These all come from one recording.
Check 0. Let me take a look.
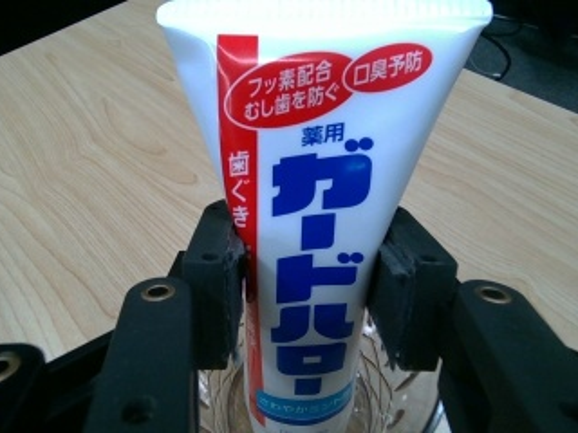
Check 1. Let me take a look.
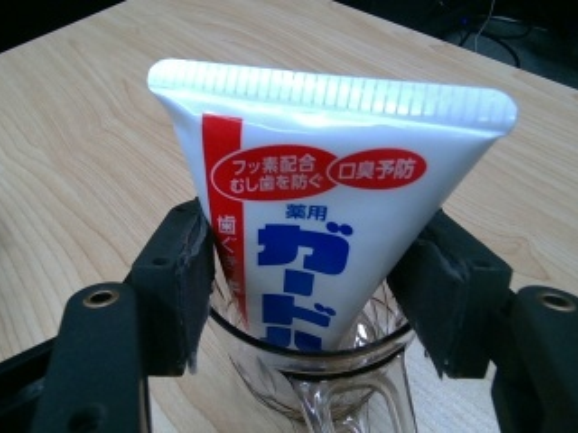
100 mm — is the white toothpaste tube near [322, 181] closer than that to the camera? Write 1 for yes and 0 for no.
1
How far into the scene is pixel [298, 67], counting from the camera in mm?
349 mm
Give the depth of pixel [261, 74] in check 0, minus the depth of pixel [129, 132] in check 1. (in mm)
-241 mm
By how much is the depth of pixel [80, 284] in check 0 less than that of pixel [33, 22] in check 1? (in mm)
266 mm
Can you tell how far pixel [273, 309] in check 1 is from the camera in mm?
83 mm
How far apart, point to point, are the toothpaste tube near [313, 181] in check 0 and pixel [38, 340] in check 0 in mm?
205 mm
